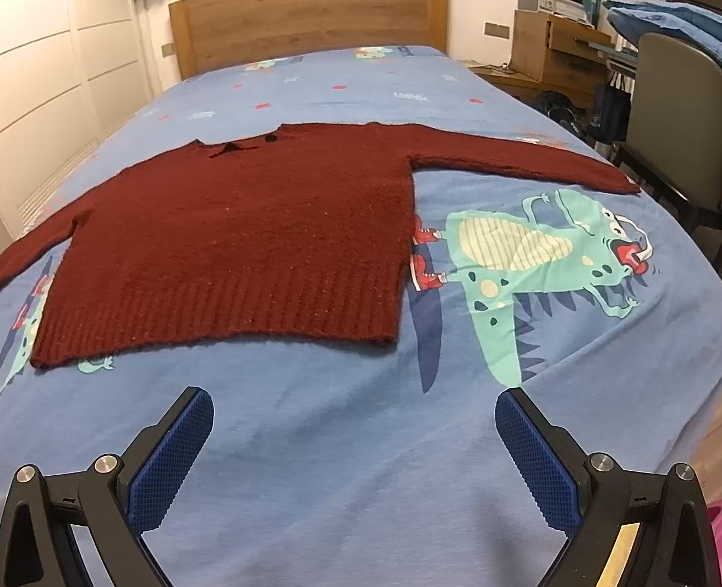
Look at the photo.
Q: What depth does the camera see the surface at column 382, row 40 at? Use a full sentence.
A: The camera's distance to the surface at column 382, row 40 comes out to 148.2 cm.
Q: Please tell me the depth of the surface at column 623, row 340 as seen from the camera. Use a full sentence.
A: Along the camera's viewing axis, the surface at column 623, row 340 is 24.9 cm out.
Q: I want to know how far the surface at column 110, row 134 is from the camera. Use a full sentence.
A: The camera's distance to the surface at column 110, row 134 comes out to 124.2 cm.
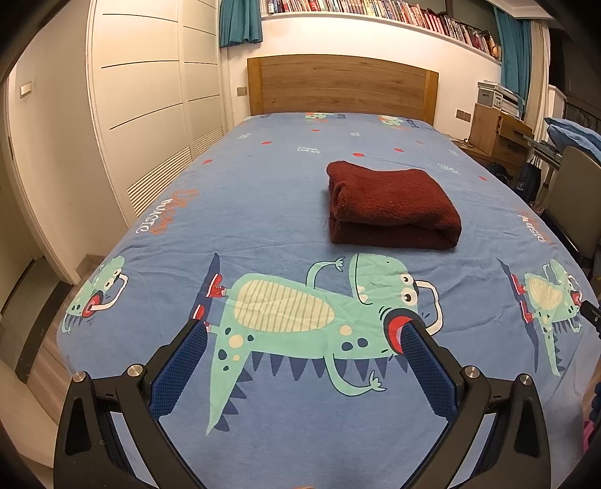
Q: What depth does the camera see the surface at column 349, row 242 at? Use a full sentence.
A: The camera's distance to the surface at column 349, row 242 comes out to 38.1 cm.
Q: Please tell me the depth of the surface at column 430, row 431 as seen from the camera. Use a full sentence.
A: Along the camera's viewing axis, the surface at column 430, row 431 is 17.0 cm out.
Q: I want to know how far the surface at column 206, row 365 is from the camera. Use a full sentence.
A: The camera's distance to the surface at column 206, row 365 comes out to 24.5 cm.
